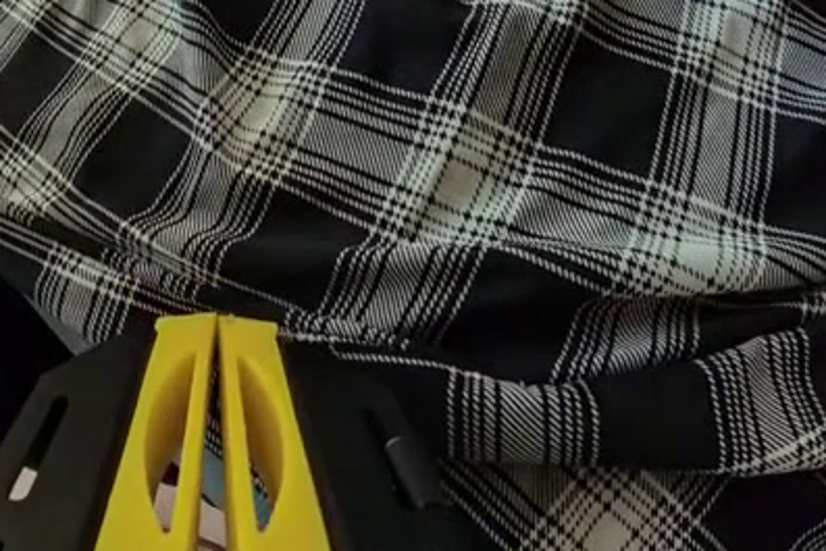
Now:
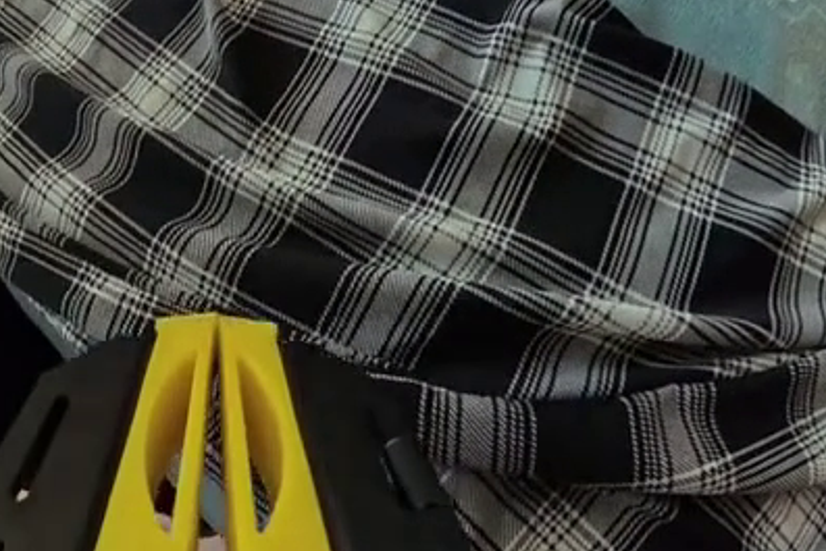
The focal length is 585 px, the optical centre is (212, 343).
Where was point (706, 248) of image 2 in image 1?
[774, 143]
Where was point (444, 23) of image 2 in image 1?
out of view
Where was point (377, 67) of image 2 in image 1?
out of view
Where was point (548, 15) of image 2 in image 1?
out of view
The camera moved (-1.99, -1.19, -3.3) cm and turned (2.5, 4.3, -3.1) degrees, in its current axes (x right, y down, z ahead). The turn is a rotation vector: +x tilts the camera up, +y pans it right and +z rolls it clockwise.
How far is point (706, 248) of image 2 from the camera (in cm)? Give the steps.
Same point in image 1: (774, 143)
Lens distortion: too large to triangulate
Depth ≈ 18.6 cm
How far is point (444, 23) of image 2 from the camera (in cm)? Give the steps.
Same point in image 1: out of view, so can't triangulate
Depth ≈ 22.9 cm
